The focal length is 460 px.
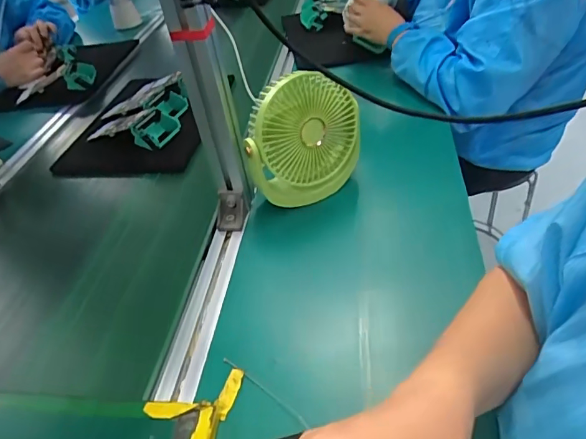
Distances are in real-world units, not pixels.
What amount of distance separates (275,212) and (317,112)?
150 mm

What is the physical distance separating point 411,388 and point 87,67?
3.373ft

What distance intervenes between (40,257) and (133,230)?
164 millimetres

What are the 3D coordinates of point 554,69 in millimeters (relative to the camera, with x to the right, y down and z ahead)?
(494, -283, 845)

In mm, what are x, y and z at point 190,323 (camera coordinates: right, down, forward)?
(-119, 120, 537)

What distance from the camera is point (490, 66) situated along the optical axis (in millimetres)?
736

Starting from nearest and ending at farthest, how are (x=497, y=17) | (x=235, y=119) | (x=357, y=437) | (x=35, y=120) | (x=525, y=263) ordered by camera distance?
1. (x=357, y=437)
2. (x=525, y=263)
3. (x=235, y=119)
4. (x=497, y=17)
5. (x=35, y=120)

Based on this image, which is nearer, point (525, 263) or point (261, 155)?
point (525, 263)

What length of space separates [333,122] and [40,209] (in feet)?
1.728

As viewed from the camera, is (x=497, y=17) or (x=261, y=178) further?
(x=497, y=17)

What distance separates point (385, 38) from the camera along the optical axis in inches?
37.10

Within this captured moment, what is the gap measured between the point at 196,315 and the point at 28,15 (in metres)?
1.242

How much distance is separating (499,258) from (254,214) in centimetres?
34.3

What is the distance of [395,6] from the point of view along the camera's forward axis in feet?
3.391

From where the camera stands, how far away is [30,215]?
0.782 metres

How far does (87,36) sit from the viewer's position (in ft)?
6.314

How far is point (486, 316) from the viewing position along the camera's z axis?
14.09 inches

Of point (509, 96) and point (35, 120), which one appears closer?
point (509, 96)

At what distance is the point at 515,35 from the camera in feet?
2.373

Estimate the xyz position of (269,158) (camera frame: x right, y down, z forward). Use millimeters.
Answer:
(-29, -79, 581)

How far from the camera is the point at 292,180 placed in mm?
629

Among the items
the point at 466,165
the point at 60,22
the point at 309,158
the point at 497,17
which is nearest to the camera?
the point at 309,158

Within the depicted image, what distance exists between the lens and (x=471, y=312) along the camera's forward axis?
36.6cm
